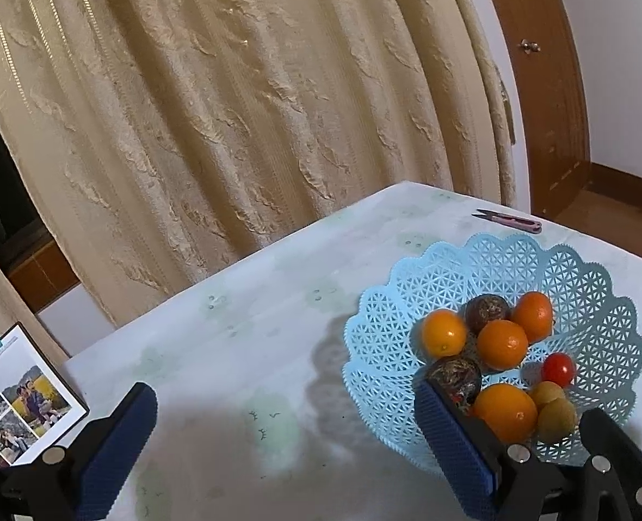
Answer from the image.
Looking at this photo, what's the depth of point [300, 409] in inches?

Point [300, 409] sits about 9.8 inches away.

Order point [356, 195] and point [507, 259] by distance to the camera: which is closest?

Point [507, 259] is closer to the camera.

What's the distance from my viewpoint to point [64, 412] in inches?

11.2 inches, roughly.

